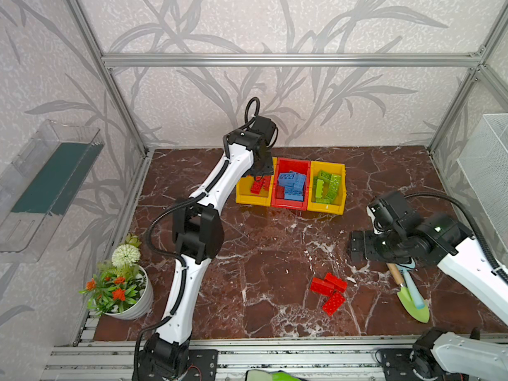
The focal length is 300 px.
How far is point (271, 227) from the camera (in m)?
1.004
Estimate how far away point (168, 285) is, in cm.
88.2
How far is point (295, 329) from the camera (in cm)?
80.8
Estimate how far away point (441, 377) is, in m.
0.730
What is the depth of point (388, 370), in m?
0.740
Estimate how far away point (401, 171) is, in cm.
116.4
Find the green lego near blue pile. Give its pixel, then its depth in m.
(334, 183), 1.090 m
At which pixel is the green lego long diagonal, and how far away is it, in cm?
(319, 188), 104.8 cm
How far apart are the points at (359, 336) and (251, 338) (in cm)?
28.5
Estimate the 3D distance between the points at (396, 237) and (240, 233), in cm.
53.3
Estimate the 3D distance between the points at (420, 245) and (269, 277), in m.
0.514
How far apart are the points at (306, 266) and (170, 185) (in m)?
0.571
